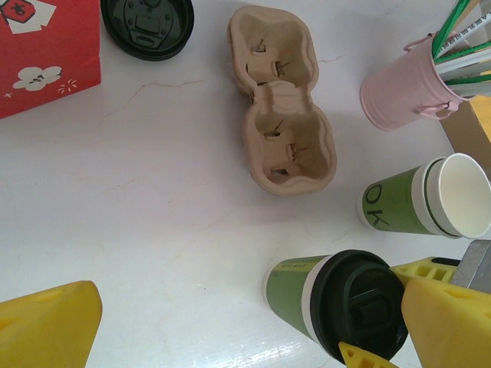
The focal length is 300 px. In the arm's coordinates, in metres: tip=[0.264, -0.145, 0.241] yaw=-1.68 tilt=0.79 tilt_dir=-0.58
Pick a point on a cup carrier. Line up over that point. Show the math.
Cup carrier: at (280, 100)
Spot straight below the gripper: (155, 268)
Offset right in the image ≈ 0.112 m
Offset up in the image ≈ 0.173 m
Image right, in the arm's axes = (cos(yaw), sin(yaw)) = (cos(-1.68), sin(-1.68)) = (-0.109, -0.994)
Image up, in the arm's axes = (-sin(yaw), cos(yaw)) = (0.994, -0.109)
Move = offset right · image right + offset up · image up = 0.112 · (-0.109, -0.994) + 0.173 · (0.994, -0.109) = (0.160, -0.130) m
New position = tip + move = (0.264, -0.145) + (0.160, -0.130) = (0.424, -0.275) m
Distance to move = √(0.160² + (-0.130)²) = 0.206 m
Lined up before the move (within 0.02 m)? 0.206 ≥ 0.02, so no
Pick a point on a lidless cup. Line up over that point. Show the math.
Lidless cup: at (460, 195)
Spot straight below the gripper: (155, 268)
Offset right in the image ≈ 0.296 m
Offset up in the image ≈ 0.071 m
Image right, in the arm's axes = (cos(yaw), sin(yaw)) = (cos(-1.68), sin(-1.68)) = (-0.109, -0.994)
Image up, in the arm's axes = (-sin(yaw), cos(yaw)) = (0.994, -0.109)
Move = offset right · image right + offset up · image up = 0.296 · (-0.109, -0.994) + 0.071 · (0.994, -0.109) = (0.038, -0.302) m
New position = tip + move = (0.264, -0.145) + (0.038, -0.302) = (0.302, -0.447) m
Distance to move = √(0.038² + (-0.302)²) = 0.304 m
Lined up before the move (within 0.02 m)? 0.304 ≥ 0.02, so no
